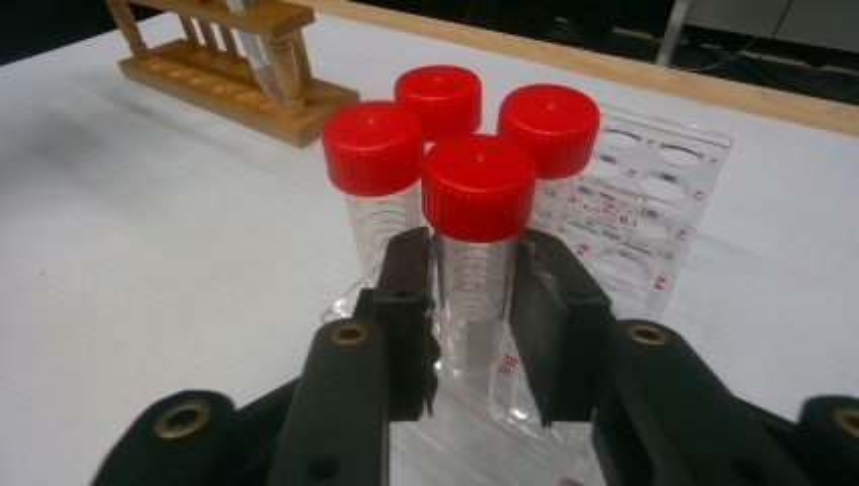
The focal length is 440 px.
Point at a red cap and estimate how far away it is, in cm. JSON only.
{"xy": [479, 167], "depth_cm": 6.7}
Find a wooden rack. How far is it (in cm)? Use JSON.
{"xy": [195, 67], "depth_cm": 38.7}
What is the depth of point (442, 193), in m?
0.065
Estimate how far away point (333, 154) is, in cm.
8.3
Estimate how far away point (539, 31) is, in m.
1.921
